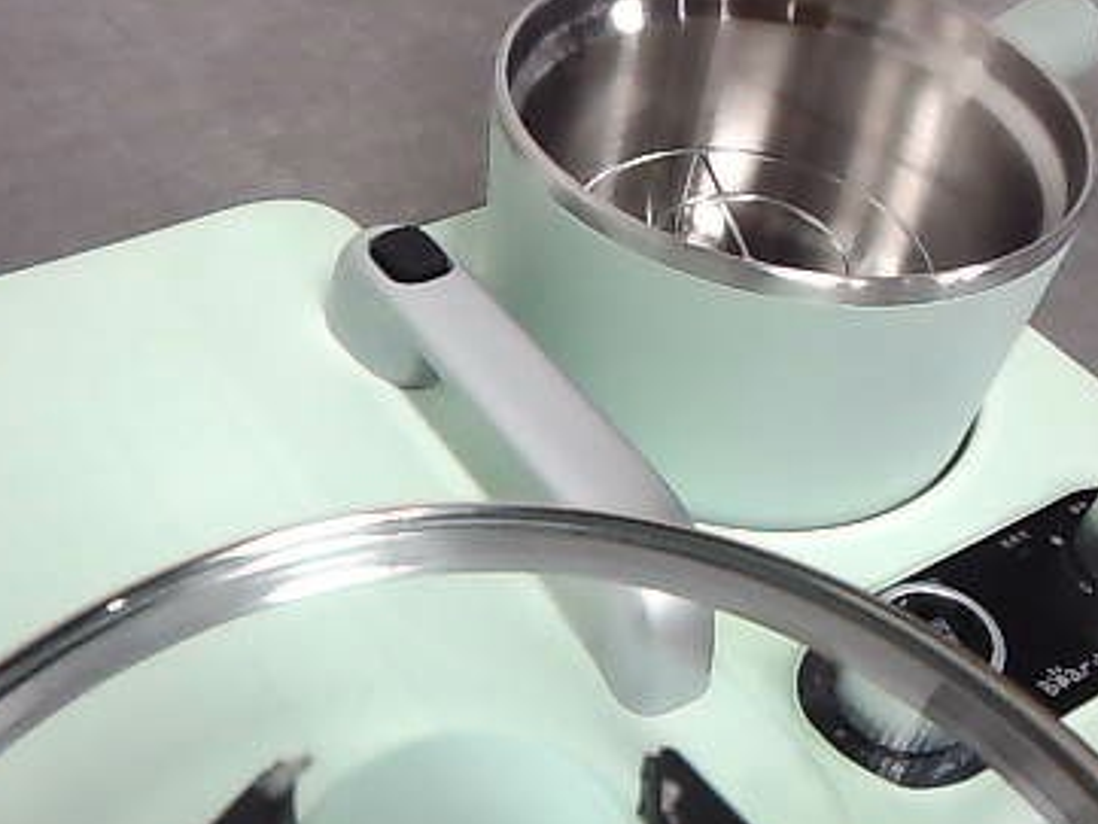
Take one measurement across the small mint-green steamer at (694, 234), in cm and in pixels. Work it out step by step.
Real size ≈ 14.1 cm
Edge pixels: (492, 211), (1051, 276)
Size in the image = √((1051 − 492)² + (276 − 211)²) = 563 px
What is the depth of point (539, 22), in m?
0.384
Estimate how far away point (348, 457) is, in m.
0.343
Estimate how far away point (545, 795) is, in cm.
10.7
